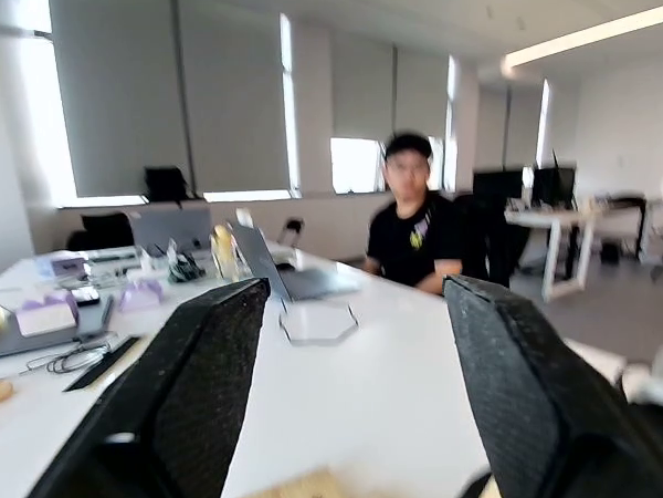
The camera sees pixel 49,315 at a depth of 77.8 cm.
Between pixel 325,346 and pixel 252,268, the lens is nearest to pixel 325,346.
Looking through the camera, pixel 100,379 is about 60.6 cm away.
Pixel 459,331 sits 8.8 cm from the camera.
